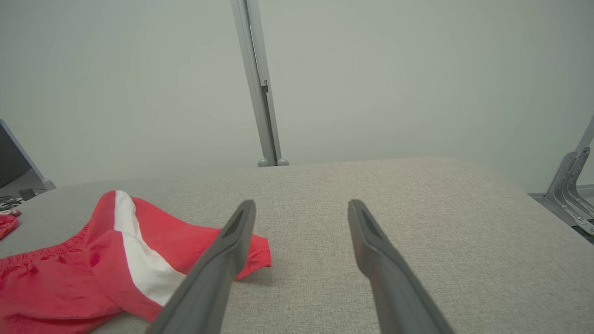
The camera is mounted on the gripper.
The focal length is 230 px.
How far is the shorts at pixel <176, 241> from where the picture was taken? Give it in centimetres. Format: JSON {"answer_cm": 24.5}
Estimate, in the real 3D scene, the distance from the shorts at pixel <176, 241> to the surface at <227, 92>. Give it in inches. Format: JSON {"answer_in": 23.9}
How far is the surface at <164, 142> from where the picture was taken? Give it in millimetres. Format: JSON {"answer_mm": 832}
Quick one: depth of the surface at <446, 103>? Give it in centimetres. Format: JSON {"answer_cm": 67.9}
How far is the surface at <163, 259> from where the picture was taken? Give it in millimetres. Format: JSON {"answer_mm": 227}
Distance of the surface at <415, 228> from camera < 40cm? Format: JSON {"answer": true}
